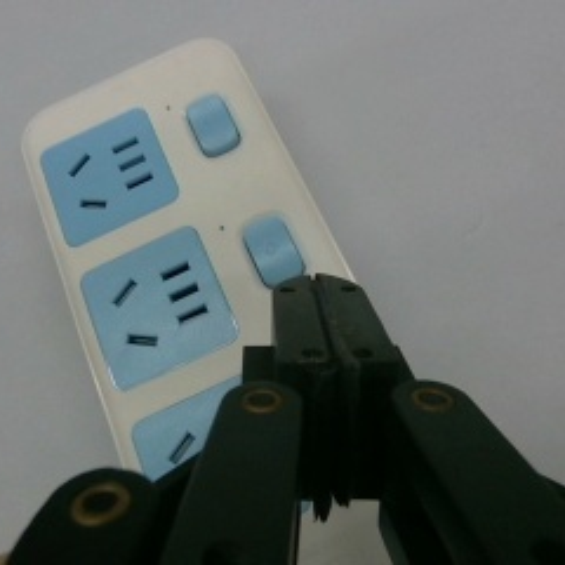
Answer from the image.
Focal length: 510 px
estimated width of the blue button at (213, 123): 1.1 cm.
